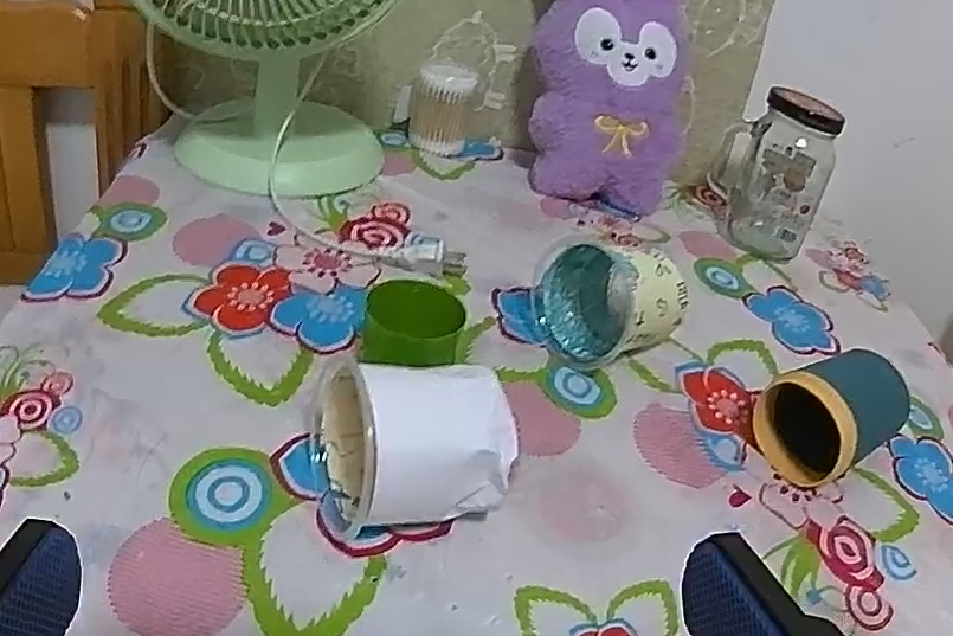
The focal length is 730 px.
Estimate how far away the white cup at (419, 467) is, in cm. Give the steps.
True size: about 6.4 cm
Edge pixels: (419, 367), (419, 526)
Size in the image = 526 - 367 = 159 px
Depth = focal length * true size / size in the image = 730 * 6.4 / 159 = 29.4 cm
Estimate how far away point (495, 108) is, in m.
0.668
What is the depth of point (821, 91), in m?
0.627
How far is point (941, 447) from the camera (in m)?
0.393
